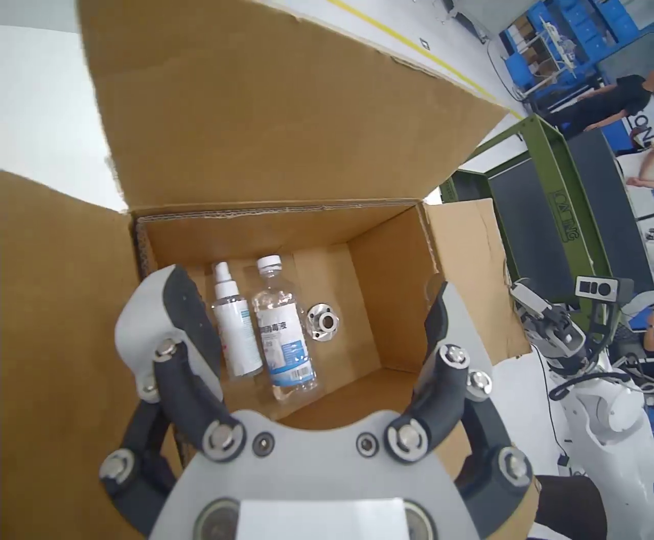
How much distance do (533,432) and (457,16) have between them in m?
5.093

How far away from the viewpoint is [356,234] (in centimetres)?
38.3

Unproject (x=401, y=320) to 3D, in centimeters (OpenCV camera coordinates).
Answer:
(12.1, 6.9, 35.7)

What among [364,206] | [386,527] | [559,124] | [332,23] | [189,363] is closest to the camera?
[386,527]

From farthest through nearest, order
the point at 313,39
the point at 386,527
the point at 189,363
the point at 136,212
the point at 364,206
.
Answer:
the point at 364,206 > the point at 136,212 > the point at 313,39 > the point at 189,363 > the point at 386,527

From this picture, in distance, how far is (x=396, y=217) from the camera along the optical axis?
33.2 centimetres

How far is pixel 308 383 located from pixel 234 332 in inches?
4.43

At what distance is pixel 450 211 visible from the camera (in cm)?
32.1

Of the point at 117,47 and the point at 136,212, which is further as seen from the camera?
the point at 136,212

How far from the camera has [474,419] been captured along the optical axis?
0.073 metres

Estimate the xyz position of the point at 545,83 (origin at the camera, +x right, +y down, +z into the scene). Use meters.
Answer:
(3.606, -3.021, 3.461)

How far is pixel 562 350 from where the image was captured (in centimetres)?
31.1

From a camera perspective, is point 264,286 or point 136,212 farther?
point 264,286

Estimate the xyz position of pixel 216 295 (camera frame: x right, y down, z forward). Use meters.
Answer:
(-0.119, 0.026, 0.284)

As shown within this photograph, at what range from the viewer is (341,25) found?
166.6 cm

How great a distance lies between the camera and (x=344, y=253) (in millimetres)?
424

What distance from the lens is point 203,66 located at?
0.096 metres

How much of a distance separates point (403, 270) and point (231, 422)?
1.036 feet

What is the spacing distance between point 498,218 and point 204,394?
141.8 centimetres

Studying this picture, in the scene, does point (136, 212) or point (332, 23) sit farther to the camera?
point (332, 23)

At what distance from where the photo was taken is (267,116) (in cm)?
12.9

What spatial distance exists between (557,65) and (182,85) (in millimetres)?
5823

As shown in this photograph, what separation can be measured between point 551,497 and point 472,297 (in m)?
0.907
